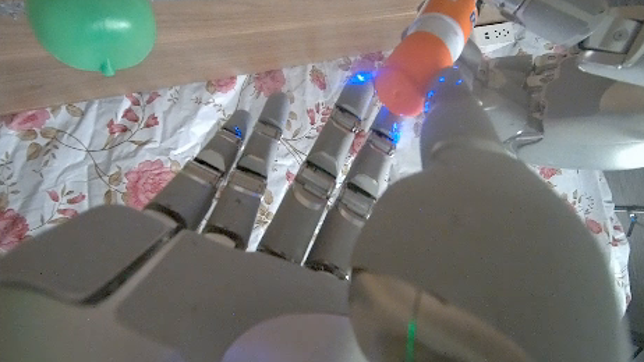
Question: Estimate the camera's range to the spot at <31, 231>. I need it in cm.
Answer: 42.8 cm or so.

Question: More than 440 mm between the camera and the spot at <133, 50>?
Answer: no

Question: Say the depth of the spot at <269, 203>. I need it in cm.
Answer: The depth is 55.5 cm.

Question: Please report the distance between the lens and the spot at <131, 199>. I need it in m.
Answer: Depth: 0.477 m.

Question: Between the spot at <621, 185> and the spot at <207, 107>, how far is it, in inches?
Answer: They're about 82.8 in apart.

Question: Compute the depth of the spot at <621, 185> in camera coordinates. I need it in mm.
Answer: Around 1695 mm.

